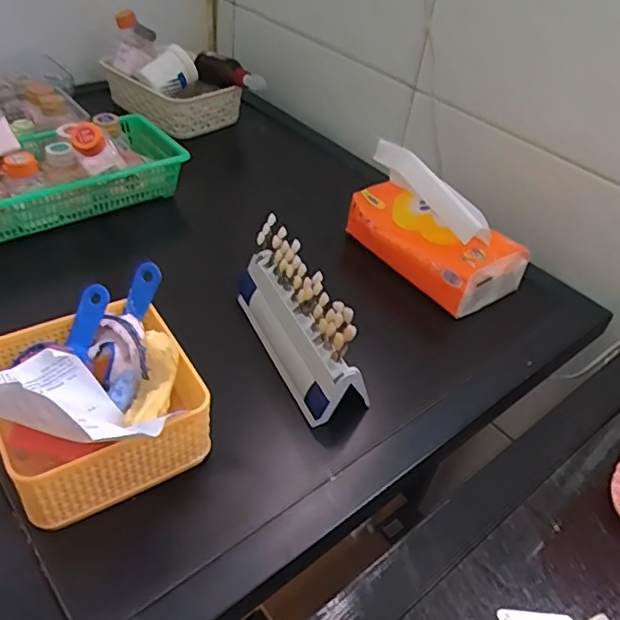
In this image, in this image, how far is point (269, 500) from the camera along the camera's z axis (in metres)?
0.419

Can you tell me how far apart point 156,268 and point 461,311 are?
304 mm

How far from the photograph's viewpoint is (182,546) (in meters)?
0.385

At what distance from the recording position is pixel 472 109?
30.16 inches

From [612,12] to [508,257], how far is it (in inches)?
18.25

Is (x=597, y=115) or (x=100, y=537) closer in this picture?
(x=100, y=537)

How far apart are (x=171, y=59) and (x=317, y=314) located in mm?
705

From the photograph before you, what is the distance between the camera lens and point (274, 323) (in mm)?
529

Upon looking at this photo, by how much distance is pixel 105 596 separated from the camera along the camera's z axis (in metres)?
0.358

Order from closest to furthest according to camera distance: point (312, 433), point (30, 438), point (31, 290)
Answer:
point (30, 438)
point (312, 433)
point (31, 290)

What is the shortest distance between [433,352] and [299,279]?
0.660ft

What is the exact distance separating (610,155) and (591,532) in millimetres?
748

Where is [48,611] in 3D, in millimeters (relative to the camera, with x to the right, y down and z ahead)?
(-159, 183, 346)

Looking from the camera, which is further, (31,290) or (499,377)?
(31,290)

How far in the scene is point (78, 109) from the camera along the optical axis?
90.2 centimetres

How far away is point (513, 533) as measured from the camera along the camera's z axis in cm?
33.4

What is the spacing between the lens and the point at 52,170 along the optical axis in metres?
0.686

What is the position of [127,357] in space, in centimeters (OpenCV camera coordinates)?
(-14.4, 3.7, 45.0)

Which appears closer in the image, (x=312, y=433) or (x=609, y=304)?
(x=312, y=433)

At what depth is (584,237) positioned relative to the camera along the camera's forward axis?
918mm

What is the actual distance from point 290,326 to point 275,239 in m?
0.082

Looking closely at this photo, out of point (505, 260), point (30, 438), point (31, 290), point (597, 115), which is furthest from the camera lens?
point (597, 115)

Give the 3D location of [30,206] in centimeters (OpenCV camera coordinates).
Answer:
(-31.3, -11.6, 64.4)
